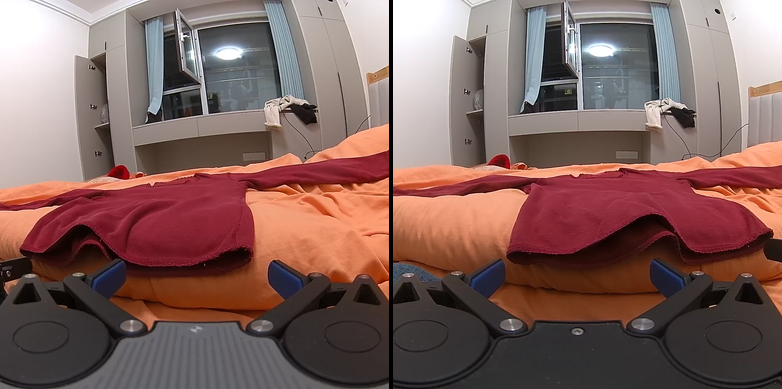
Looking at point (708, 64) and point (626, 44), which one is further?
point (626, 44)

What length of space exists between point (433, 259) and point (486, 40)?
2.57m

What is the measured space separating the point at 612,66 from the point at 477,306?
10.301 feet

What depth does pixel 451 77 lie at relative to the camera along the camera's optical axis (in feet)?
5.78

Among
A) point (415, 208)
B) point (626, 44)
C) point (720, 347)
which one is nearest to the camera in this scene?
point (720, 347)

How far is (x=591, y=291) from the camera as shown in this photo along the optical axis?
0.850 ft

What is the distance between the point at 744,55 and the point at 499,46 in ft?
8.34

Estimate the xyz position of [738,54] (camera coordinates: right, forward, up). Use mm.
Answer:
(1601, 1604, 1508)

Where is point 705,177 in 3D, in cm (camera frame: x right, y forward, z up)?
(33.7, 57.6, 5.3)

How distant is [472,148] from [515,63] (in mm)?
1081

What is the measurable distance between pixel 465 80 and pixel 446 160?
94.5 centimetres

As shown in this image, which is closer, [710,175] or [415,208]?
[415,208]

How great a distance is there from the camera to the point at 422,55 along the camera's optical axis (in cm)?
129.3

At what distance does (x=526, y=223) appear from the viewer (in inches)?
10.46

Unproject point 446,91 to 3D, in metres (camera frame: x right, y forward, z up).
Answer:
(-1.386, 1.735, 1.053)

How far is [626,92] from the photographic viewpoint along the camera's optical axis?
271.6cm

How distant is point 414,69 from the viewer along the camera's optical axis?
4.108 ft

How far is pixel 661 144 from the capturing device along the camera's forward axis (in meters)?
1.98

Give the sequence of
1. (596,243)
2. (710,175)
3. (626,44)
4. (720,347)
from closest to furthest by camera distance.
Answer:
(720,347)
(596,243)
(710,175)
(626,44)

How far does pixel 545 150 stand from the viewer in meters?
2.61

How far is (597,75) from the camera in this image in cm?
267.0

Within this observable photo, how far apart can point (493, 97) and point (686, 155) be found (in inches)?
78.84
